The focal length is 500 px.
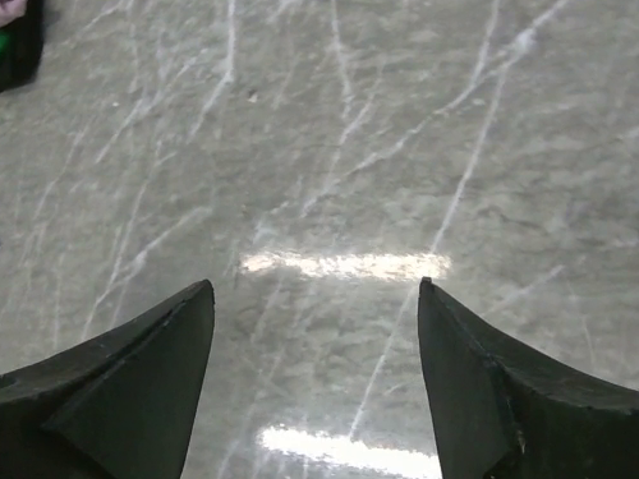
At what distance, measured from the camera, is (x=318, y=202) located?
41.2 centimetres

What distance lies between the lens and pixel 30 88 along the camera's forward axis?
0.610 metres

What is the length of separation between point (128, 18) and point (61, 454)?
585 mm

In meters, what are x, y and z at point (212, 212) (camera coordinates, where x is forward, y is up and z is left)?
(0.457, 0.024, 0.096)

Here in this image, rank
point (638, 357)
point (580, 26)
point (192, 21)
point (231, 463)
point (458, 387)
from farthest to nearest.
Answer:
point (192, 21), point (231, 463), point (580, 26), point (638, 357), point (458, 387)

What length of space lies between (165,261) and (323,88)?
8.42 inches

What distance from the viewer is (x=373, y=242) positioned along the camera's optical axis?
0.386 m

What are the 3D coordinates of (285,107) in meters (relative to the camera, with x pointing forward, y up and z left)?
(0.443, 0.116, 0.030)

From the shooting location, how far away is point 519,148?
351mm

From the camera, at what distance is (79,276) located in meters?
0.516

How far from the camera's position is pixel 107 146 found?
53.2cm

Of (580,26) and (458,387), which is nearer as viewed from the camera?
(458,387)

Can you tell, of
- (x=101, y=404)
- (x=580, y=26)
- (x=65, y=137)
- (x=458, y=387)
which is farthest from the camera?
(x=65, y=137)

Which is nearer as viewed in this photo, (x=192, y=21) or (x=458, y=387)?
(x=458, y=387)

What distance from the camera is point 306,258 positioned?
40.9 cm

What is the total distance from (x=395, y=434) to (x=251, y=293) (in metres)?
0.161

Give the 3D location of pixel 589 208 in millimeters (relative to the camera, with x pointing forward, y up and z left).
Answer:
(325, 20, -178)

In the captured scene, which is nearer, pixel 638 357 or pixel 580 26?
pixel 638 357

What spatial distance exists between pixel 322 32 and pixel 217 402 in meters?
0.331

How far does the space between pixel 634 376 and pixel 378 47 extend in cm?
30.4

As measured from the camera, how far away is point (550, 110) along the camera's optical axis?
347 millimetres

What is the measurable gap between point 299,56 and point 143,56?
7.60 inches

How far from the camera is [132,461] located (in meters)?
0.093
